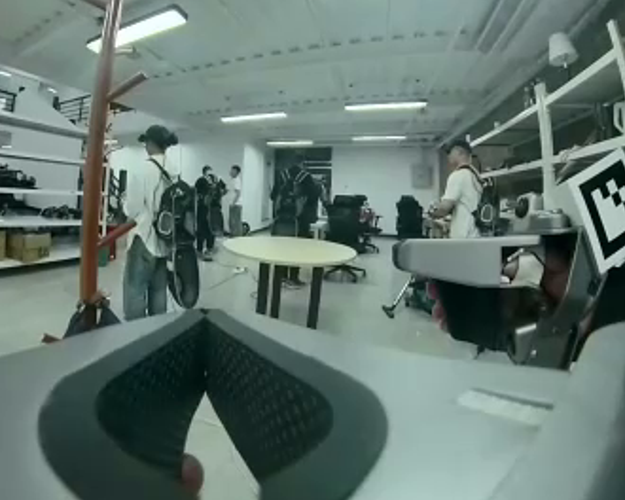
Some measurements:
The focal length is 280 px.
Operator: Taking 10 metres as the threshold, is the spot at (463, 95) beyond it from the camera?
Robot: no
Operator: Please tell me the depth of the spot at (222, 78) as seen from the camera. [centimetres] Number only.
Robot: 345.4
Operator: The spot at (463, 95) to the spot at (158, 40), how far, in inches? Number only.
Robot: 204.1
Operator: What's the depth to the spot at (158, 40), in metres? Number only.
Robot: 2.335
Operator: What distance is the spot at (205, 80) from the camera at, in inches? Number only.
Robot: 136.4
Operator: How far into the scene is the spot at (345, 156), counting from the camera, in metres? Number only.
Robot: 6.513
